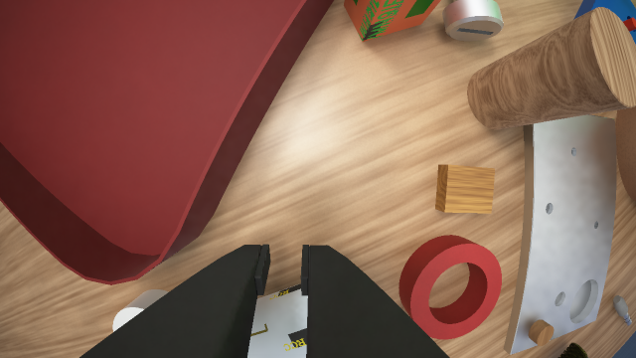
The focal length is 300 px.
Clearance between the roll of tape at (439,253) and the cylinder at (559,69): 2.3 in
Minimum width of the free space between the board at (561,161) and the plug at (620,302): 1.2 in
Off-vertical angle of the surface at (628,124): 5 degrees
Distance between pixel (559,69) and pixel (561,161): 3.5 in
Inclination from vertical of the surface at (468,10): 51 degrees
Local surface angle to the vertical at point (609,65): 90 degrees
